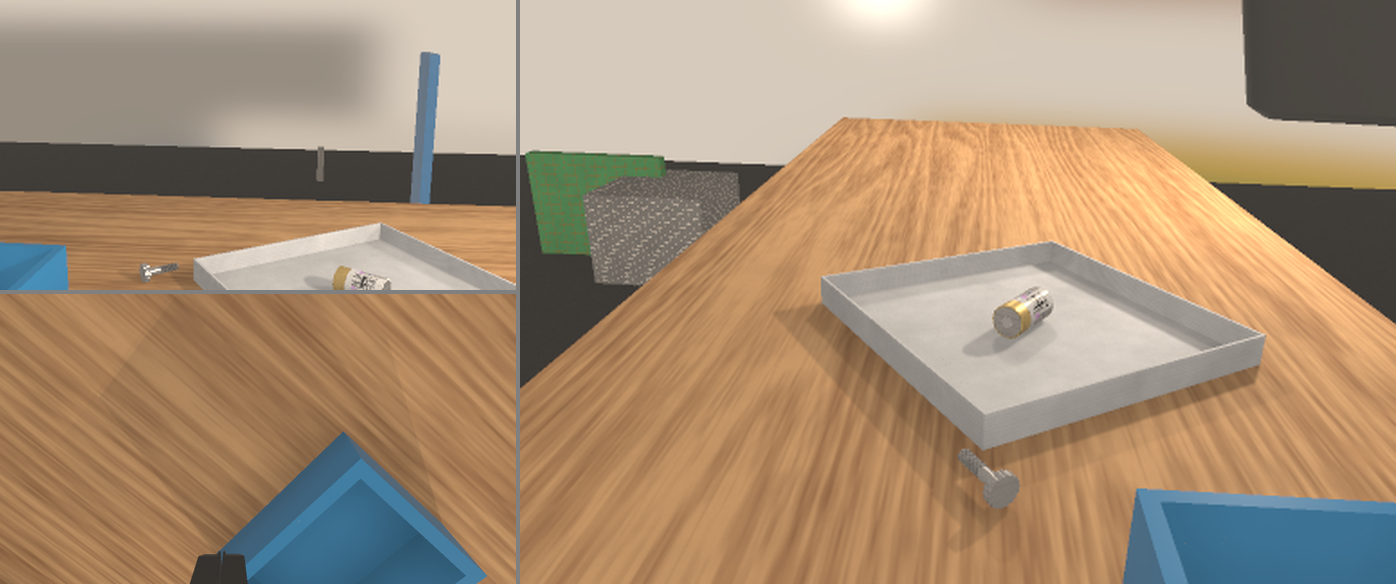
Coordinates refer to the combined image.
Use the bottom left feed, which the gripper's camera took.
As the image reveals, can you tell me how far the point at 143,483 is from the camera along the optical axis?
0.825ft

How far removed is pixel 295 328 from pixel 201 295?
0.062 metres

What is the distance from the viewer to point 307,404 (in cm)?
22.7

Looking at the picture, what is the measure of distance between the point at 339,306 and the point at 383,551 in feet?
0.563

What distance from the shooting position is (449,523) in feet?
0.791

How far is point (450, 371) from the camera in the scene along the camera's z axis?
21.4cm

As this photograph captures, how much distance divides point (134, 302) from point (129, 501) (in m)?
0.140

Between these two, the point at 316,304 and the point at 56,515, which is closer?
the point at 316,304

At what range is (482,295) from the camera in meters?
0.201

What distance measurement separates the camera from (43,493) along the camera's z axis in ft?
0.855

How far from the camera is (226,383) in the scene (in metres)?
0.227

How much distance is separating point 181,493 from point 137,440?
4.9 cm

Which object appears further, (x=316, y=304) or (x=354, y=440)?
(x=354, y=440)

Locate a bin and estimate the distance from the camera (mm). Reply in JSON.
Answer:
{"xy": [349, 530], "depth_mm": 245}

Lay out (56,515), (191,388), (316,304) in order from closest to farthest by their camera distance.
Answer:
1. (316,304)
2. (191,388)
3. (56,515)

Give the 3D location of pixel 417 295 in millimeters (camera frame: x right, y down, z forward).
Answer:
(95, -86, 204)

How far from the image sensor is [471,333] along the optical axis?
20.8cm

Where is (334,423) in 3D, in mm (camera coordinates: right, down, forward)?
(51, -10, 229)
